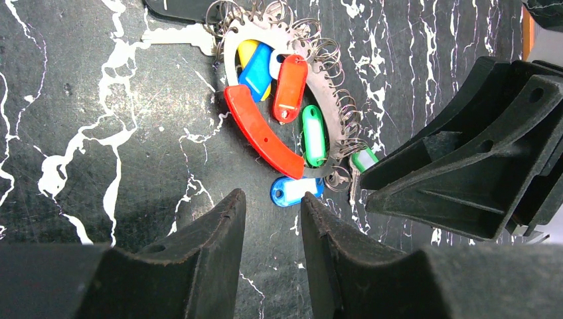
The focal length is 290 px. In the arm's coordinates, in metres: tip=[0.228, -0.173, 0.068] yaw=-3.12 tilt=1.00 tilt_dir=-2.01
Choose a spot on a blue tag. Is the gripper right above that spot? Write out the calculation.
Blue tag: pixel (255, 78)
Spot straight below the gripper: (226, 186)
Gap right in the picture ≈ 0.015 m
Gap up in the picture ≈ 0.073 m
Picture right, in the arm's axes = (cos(yaw), sin(yaw)) = (cos(-3.12), sin(-3.12)) = (-1.000, -0.022)
Picture up, in the arm's axes = (-sin(yaw), cos(yaw)) = (0.022, -1.000)
Move = gap right × picture right + gap up × picture up = 0.015 × (-1.000, -0.022) + 0.073 × (0.022, -1.000) = (-0.013, -0.073) m
Goal = tip + move = (0.228, -0.173) + (-0.013, -0.073) = (0.215, -0.246) m
Length of the move = √((-0.013)² + (-0.073)²) = 0.074 m
Lined up (within 0.02 m)? 0.074 ≥ 0.02, so no
